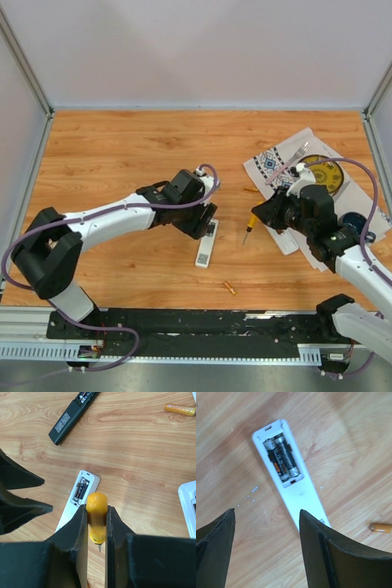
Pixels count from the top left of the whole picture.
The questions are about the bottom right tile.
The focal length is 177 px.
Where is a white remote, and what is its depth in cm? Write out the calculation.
Location: (304, 494)
Edge pixels: (276, 487), (307, 471)
Apparent size = √((307 - 276)² + (487 - 471)²) = 35 px
True size ≈ 3.5 cm
Depth = focal length × true size / apparent size = 177 × 3.5 / 35 = 17.7 cm
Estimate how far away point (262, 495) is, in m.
0.20
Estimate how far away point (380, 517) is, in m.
0.23
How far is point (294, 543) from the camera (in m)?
0.23
